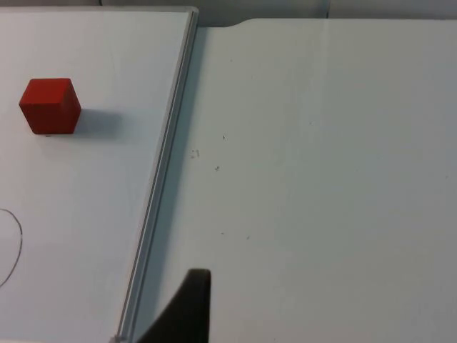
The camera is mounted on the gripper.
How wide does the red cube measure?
About 71 millimeters.

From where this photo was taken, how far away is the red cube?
About 519 millimeters.

